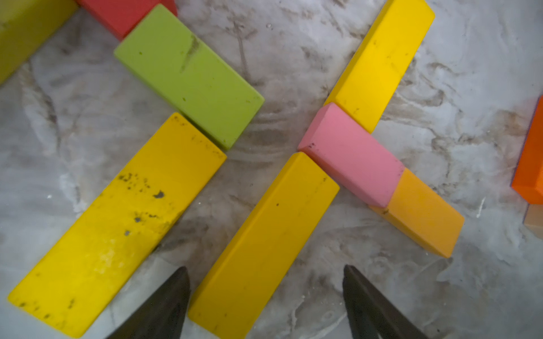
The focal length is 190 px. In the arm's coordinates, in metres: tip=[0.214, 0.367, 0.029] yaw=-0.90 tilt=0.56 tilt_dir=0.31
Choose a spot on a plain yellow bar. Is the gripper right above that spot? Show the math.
Plain yellow bar: pixel (264, 244)
Going straight down, the gripper lands at: (268, 276)
Gap right in the image ≈ -0.003 m
Gap up in the image ≈ 0.016 m
Image right, in the arm's axes = (cos(yaw), sin(yaw)) = (cos(-0.90), sin(-0.90)) = (0.622, -0.783)
Image up, in the arm's axes = (-sin(yaw), cos(yaw)) = (0.783, 0.622)
Move = gap right × image right + gap up × image up = -0.003 × (0.622, -0.783) + 0.016 × (0.783, 0.622) = (0.011, 0.012) m
Target = tip + move = (0.214, 0.367) + (0.011, 0.012) = (0.225, 0.379) m
Distance to move = √(0.011² + 0.012²) = 0.016 m
Lined up (within 0.02 m)? 0.016 < 0.02, so yes
